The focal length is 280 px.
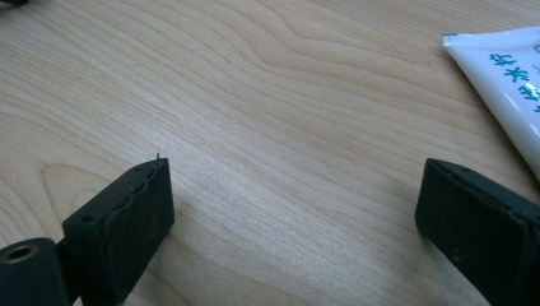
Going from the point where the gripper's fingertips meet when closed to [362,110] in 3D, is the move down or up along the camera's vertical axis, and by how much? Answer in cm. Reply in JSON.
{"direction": "up", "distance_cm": 2.5}

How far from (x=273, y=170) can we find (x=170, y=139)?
0.145ft

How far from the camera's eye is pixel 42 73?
0.430ft

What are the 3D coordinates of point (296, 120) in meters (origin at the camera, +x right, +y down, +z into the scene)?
(0.011, -0.013, 0.116)

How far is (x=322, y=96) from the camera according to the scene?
12.2 centimetres

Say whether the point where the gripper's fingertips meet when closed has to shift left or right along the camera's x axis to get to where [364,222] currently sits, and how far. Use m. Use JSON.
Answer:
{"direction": "right", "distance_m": 0.024}

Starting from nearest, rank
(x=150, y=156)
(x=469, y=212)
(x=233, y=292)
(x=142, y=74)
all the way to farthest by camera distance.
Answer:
(x=469, y=212), (x=233, y=292), (x=150, y=156), (x=142, y=74)

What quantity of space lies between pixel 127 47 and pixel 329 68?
10.1 centimetres

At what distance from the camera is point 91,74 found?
5.14 inches

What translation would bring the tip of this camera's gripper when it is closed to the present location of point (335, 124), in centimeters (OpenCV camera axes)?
(1.9, -1.8, 0.3)

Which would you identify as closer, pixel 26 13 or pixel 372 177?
pixel 372 177

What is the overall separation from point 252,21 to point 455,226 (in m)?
0.13

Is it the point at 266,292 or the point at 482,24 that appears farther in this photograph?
the point at 482,24

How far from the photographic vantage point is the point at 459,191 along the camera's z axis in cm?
6.8

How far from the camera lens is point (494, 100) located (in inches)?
4.26

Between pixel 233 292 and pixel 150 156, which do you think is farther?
pixel 150 156

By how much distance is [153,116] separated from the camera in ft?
0.39

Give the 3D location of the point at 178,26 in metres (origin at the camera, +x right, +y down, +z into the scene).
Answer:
(-0.048, -0.067, 0.147)

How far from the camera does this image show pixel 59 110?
12.1cm

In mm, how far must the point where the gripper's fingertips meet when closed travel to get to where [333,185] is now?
19

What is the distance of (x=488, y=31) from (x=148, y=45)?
0.17 meters

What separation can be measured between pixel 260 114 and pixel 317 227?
52mm

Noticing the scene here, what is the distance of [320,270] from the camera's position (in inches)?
3.48

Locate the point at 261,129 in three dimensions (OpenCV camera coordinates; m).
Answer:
(-0.003, -0.010, 0.114)

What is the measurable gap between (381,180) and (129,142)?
100 mm

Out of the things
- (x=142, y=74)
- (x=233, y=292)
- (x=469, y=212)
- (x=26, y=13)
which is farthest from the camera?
(x=26, y=13)

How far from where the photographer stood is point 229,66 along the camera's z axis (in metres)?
0.13
